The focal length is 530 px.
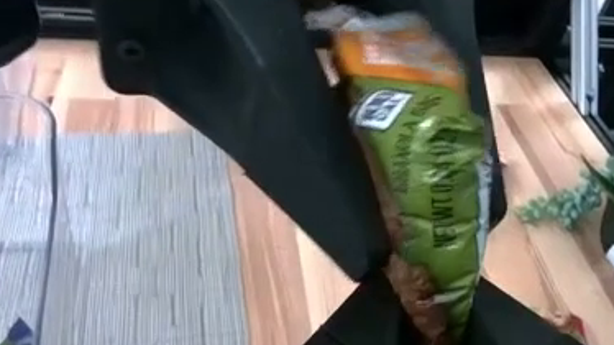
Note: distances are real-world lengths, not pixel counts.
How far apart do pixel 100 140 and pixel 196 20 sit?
0.348m

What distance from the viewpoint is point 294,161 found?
0.097m

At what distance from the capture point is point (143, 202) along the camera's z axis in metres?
0.397

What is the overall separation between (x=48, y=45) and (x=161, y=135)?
161 mm

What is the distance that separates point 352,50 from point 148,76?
58mm

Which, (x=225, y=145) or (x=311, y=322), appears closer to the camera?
(x=225, y=145)

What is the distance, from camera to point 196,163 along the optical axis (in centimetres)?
43.2

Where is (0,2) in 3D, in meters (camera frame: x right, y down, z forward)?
(-0.070, -0.039, 0.136)

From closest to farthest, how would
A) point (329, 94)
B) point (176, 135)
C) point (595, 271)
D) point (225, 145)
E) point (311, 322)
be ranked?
point (329, 94), point (225, 145), point (311, 322), point (595, 271), point (176, 135)

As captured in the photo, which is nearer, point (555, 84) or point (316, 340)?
point (316, 340)

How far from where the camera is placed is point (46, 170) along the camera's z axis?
411 millimetres

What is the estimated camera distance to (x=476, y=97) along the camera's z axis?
102 mm

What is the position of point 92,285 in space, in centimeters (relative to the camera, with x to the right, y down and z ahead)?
(-13.0, 7.0, 34.4)

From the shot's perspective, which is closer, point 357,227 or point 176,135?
point 357,227

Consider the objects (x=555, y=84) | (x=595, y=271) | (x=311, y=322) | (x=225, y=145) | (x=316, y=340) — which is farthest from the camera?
(x=555, y=84)

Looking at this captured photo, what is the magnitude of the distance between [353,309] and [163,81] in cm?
7.6

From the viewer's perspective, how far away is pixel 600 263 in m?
0.393

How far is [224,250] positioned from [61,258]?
3.90 inches

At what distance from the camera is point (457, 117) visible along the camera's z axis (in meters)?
0.084

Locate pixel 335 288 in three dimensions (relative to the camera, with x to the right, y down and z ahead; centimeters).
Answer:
(2.0, 7.8, 35.7)

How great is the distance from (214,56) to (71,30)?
1.560 ft

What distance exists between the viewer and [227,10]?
95 millimetres

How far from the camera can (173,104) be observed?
0.425 feet
